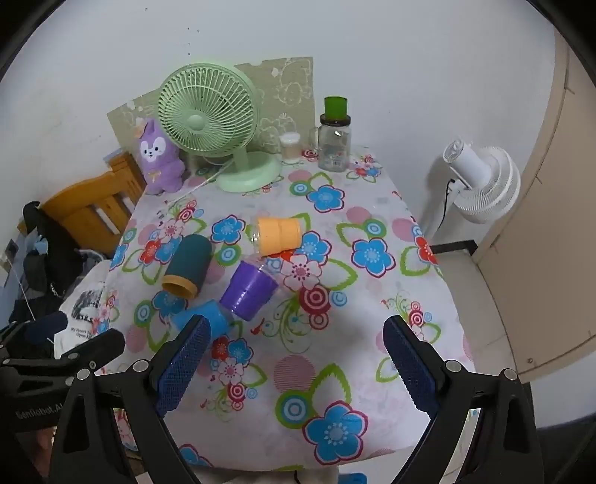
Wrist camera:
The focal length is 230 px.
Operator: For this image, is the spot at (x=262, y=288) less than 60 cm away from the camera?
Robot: Yes.
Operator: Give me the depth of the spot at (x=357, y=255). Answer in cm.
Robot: About 39.7 cm.
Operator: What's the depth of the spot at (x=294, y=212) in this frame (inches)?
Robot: About 18.6 in.
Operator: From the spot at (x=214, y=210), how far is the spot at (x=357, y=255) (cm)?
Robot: About 33.3 cm.
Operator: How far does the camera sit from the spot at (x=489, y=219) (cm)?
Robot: About 52.0 cm.
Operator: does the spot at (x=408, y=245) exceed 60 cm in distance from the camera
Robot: No.
